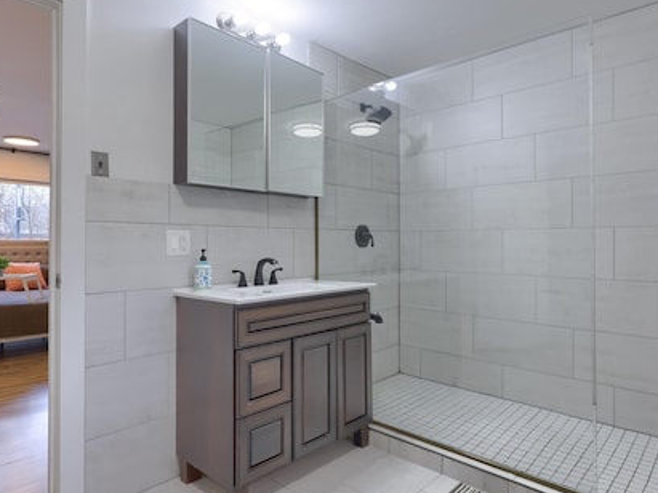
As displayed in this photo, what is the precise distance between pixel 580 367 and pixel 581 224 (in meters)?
0.85

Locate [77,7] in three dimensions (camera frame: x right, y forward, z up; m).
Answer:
(-1.04, 1.67, 0.99)

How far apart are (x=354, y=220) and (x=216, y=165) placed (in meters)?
1.21

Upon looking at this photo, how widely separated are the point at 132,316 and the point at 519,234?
2.33 metres

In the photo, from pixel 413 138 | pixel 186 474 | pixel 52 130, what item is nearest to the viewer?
pixel 52 130

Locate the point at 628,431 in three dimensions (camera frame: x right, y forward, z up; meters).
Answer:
(1.70, 2.50, -1.06)

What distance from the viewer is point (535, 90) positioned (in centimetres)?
257

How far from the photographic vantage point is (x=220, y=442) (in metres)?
1.75

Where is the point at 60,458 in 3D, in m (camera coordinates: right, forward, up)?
(-1.09, 1.64, -0.85)

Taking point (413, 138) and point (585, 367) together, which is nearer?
point (585, 367)

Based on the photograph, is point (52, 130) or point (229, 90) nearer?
point (52, 130)

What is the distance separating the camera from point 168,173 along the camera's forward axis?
1.99 m

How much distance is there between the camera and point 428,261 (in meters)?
3.12

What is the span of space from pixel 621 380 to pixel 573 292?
2.14 feet

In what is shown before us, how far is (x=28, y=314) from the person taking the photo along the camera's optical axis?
3.97 metres

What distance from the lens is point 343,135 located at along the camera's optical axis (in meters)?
2.94

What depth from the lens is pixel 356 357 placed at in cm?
230

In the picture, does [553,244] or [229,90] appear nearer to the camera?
[229,90]

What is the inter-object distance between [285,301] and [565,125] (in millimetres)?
1935

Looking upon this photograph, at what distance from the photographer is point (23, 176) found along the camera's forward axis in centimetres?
608

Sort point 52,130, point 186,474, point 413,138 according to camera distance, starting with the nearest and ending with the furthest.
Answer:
point 52,130
point 186,474
point 413,138

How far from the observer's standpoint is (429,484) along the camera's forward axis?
2.03 metres

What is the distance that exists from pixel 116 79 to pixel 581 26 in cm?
220
